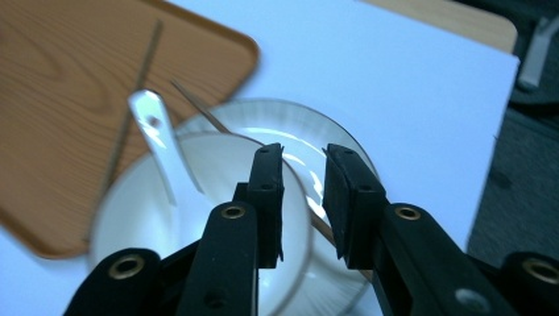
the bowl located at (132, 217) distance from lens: 16.3 cm.
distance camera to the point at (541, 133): 101.2 cm.
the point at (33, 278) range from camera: 20.5 cm.
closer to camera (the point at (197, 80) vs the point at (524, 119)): The point at (197, 80).
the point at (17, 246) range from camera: 21.5 cm.
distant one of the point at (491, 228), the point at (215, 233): The point at (491, 228).
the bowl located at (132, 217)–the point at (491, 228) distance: 101.7 cm.
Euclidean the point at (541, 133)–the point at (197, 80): 124.7 cm.
